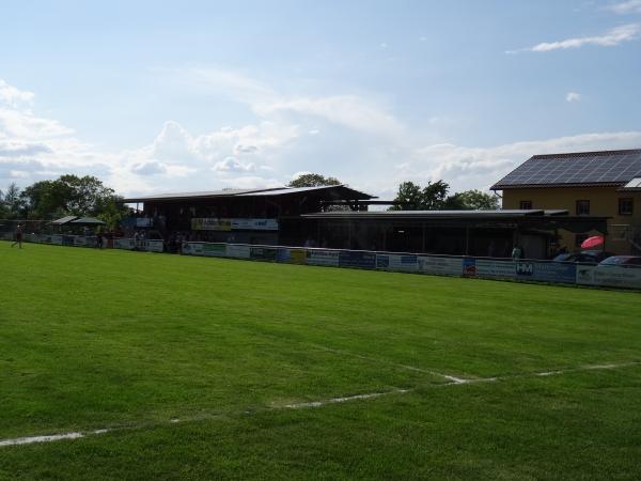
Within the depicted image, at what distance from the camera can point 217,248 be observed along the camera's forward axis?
4872cm

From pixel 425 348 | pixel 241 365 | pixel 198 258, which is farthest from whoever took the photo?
pixel 198 258

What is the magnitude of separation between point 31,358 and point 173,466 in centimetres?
439

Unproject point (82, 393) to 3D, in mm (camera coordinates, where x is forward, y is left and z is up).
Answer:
(6730, 2513, -1621)

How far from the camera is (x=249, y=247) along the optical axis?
150 feet

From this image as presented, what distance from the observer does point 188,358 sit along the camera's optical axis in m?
8.84

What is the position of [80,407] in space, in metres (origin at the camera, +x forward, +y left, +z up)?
(6.22, 2.34, -1.63)

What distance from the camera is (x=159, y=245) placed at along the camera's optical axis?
56.5 metres

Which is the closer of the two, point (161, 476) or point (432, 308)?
point (161, 476)

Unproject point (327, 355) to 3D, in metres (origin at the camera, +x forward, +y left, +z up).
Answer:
(9.48, -0.10, -1.71)

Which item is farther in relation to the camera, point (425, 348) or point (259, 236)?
point (259, 236)

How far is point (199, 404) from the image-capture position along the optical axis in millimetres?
6523

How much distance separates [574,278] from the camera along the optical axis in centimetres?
2867

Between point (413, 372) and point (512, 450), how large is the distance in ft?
9.87

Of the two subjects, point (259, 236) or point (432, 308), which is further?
point (259, 236)

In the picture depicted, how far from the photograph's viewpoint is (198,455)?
200 inches

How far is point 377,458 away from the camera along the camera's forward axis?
5.19m

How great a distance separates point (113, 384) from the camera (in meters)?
7.21

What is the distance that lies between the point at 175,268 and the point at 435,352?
23.0 meters

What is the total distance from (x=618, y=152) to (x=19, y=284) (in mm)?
53408

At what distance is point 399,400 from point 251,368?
2.25m

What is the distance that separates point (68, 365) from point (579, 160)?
193ft

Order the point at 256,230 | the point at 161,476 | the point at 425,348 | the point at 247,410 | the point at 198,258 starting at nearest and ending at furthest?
the point at 161,476 < the point at 247,410 < the point at 425,348 < the point at 198,258 < the point at 256,230
